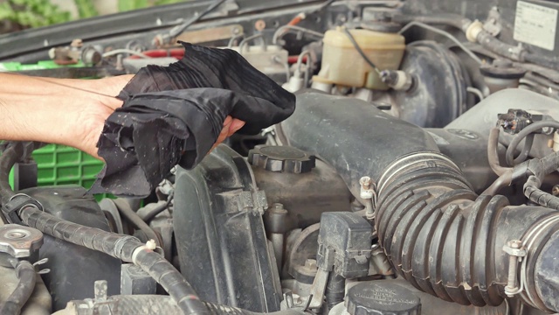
### What is the distance between the camera and the brake master cylinder located at (354, 62)?
Around 1.83 meters.

### Between the point at (527, 35) and the plastic cap located at (281, 158), what's closest to the camera?
The plastic cap located at (281, 158).

### Has the greasy rag located at (182, 116) got more than 0.8 meters of space between it and the camera?
Yes.

### Estimate the camera's range to the point at (182, 149).
Around 1.25 meters.

### Tell me if the point at (244, 252) is beyond 0.59 meters from the camera.
Yes.

### Where along the depth axis is the point at (247, 232), counting from the camera?
Around 1.38 meters.

